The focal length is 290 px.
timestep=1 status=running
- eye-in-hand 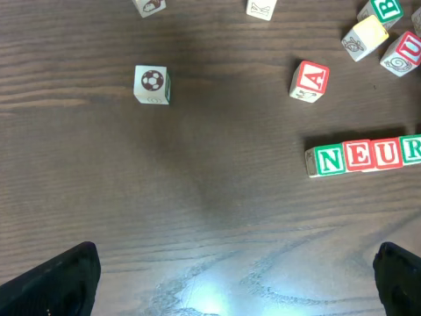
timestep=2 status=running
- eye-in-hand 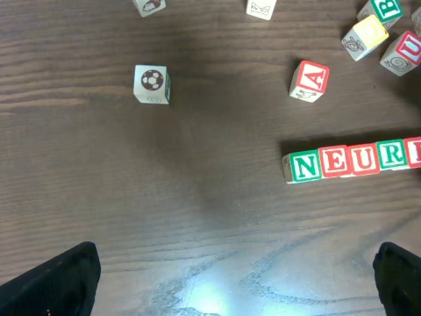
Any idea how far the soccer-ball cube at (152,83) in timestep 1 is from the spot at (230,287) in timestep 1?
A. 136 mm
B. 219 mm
B.
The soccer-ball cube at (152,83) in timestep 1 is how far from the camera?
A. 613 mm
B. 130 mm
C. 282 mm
C.
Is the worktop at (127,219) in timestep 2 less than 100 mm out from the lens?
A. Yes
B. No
B.
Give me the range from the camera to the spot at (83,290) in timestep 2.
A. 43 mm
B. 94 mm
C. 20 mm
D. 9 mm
B.
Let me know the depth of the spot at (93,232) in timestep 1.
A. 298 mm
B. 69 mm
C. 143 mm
A.
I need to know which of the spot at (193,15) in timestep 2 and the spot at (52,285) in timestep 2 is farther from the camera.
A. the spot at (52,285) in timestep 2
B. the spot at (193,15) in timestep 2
B.
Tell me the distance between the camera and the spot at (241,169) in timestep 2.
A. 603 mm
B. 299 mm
B.
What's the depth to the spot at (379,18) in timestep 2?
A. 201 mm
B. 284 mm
B.
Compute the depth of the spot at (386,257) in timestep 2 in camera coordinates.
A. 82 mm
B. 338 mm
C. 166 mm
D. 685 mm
A.
